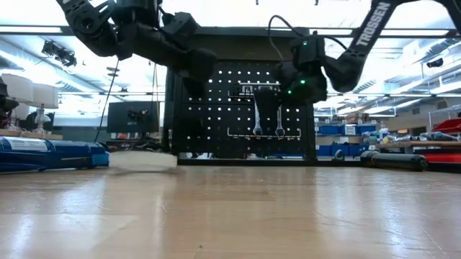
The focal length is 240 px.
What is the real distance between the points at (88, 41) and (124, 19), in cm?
7.4
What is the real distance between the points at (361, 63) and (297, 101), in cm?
15.2
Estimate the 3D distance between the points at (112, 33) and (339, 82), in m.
0.44
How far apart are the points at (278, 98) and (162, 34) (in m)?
0.32
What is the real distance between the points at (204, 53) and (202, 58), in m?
0.01
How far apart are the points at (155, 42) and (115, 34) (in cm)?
7.2
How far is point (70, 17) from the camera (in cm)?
38.2
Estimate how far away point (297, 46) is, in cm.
52.8
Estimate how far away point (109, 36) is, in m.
0.40
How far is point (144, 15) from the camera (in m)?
0.41
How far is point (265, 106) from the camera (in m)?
0.58
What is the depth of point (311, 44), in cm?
51.5
